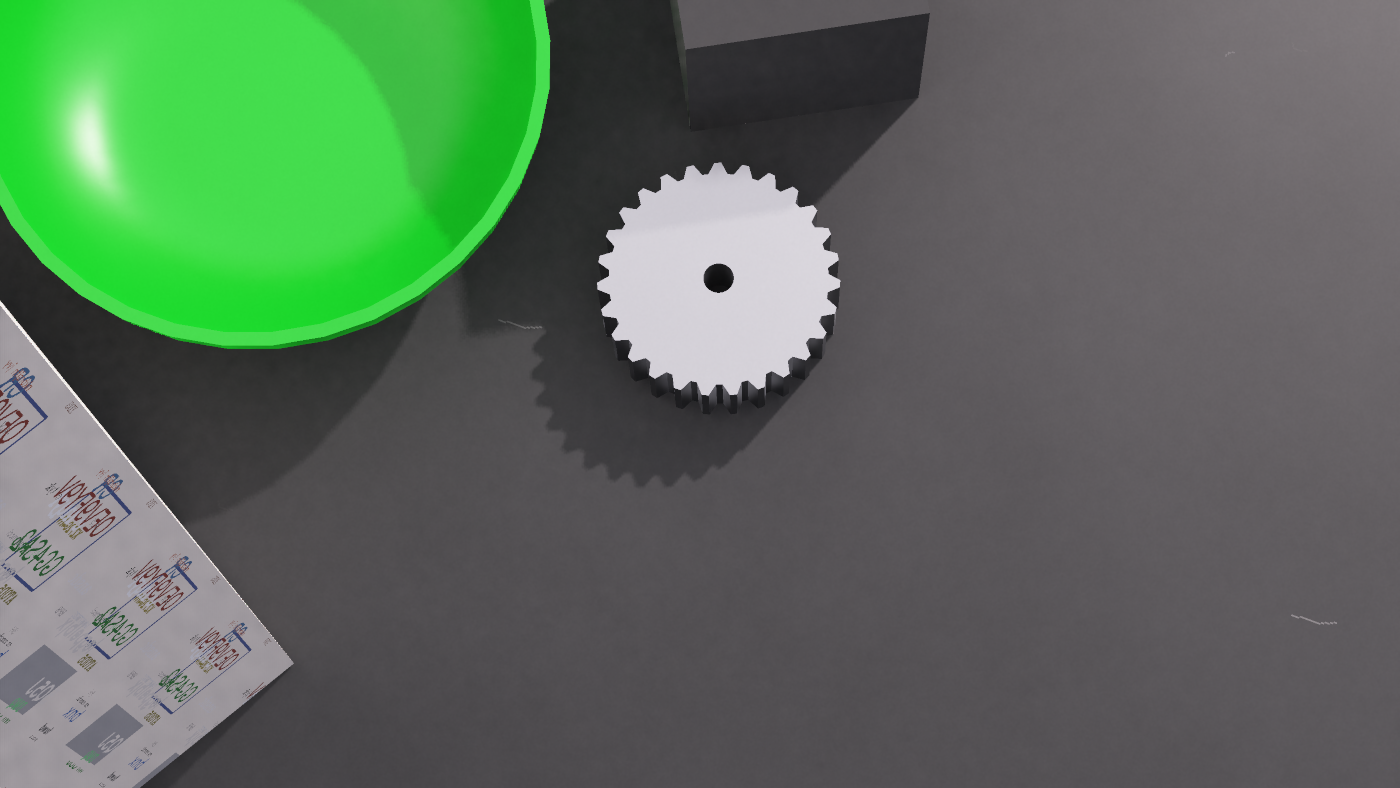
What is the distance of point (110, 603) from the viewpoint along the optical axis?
0.57m

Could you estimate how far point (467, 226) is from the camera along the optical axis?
708mm

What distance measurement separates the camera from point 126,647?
60.4 centimetres

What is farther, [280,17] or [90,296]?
[280,17]

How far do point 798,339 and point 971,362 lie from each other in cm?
4.2

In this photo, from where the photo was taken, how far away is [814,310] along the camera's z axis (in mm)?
704

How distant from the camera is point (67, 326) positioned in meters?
0.72

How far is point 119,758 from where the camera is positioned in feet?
2.18

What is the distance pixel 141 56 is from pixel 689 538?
169 mm

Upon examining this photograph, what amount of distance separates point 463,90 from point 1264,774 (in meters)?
0.23

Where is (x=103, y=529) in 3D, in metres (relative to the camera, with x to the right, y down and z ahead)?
(-0.100, 0.023, 0.538)

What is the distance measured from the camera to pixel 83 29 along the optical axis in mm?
730

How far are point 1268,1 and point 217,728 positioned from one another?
0.29 m

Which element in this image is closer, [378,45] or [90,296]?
[90,296]

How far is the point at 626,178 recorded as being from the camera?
731 millimetres

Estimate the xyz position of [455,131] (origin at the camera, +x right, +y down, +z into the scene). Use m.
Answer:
(-0.055, -0.059, 0.727)
